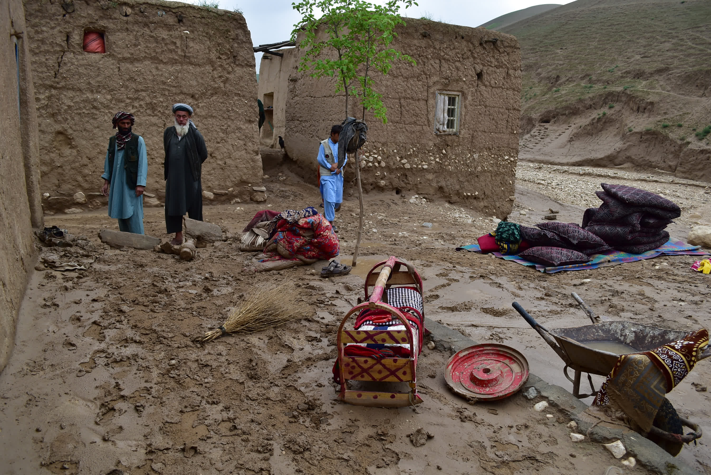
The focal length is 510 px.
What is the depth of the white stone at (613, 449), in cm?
236.7
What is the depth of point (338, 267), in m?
4.984
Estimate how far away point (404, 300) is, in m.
3.432
